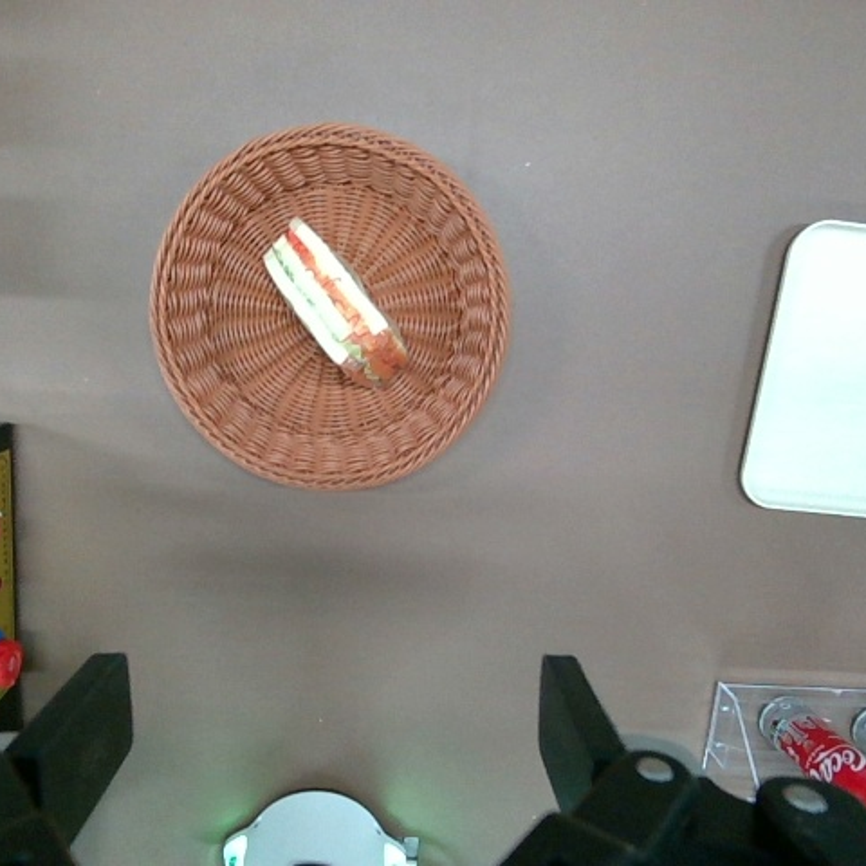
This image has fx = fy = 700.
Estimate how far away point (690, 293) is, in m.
0.628
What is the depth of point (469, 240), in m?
0.574
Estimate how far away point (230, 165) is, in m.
0.544
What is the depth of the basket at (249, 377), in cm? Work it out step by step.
True size ≈ 29.2 cm
Opposite edges: (329, 125), (329, 489)
Apparent size = 489 - 125 = 364 px
Distance from the camera = focal length × true size / apparent size = 700 × 29.2 / 364 = 56.2 cm
